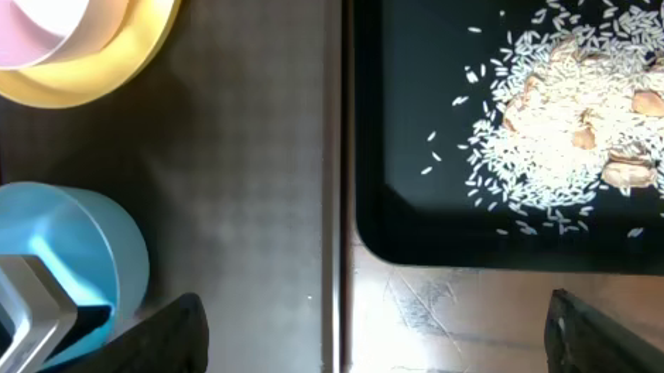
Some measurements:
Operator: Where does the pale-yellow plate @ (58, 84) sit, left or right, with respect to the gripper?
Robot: left
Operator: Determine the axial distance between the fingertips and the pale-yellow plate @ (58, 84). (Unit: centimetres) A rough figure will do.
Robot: 23 centimetres
